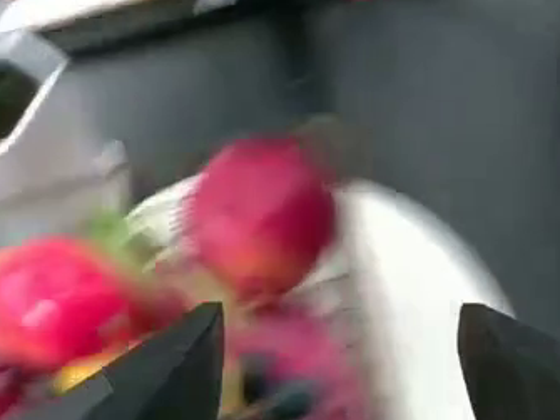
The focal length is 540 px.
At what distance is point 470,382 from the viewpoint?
0.097m

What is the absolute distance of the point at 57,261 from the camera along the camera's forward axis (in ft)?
0.803

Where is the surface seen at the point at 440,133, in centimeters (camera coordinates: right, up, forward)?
(12.5, 5.9, 42.1)

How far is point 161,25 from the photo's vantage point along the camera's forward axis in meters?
0.619

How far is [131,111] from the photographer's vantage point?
545 millimetres

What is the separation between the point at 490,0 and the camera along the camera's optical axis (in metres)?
0.495

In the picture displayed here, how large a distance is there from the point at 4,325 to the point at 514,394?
21.3 cm

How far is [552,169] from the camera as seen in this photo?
1.224 ft

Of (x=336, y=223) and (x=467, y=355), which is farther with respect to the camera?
(x=336, y=223)

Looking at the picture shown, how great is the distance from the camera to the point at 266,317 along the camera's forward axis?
0.864 feet

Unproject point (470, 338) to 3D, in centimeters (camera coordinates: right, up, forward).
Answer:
(3.5, -2.4, 9.8)

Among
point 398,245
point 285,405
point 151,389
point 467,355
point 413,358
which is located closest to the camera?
point 151,389

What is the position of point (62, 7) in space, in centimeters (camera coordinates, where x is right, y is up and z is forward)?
(-26.8, 24.9, 68.2)

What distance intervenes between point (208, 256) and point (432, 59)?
0.314 m

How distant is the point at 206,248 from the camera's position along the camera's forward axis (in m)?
0.250

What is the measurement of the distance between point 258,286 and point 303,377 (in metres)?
0.047

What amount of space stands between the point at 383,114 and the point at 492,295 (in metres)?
0.184

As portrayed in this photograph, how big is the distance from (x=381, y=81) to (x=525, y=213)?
0.179 meters

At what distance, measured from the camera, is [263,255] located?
9.53 inches

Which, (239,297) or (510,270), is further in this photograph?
(510,270)

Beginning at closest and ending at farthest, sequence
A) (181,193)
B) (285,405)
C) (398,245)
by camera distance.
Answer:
(285,405) → (398,245) → (181,193)

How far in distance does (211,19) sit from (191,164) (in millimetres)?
212

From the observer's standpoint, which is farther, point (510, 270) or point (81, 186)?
point (81, 186)
